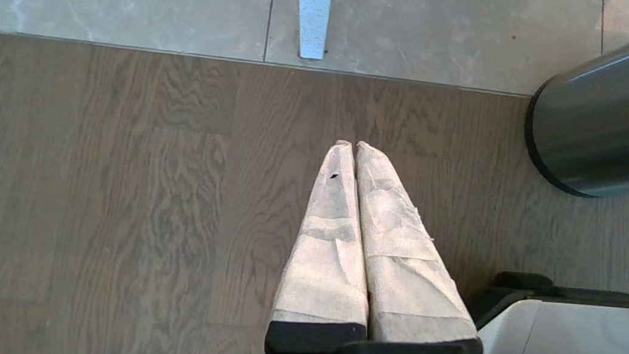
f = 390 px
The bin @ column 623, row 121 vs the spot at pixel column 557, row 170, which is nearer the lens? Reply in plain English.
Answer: Looks like the bin @ column 623, row 121.
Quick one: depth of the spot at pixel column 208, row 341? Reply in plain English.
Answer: Depth: 64.1 centimeters.
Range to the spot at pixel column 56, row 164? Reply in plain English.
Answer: The depth is 65.7 centimeters.
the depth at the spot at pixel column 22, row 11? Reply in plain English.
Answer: The spot at pixel column 22, row 11 sits about 68.0 centimeters away.
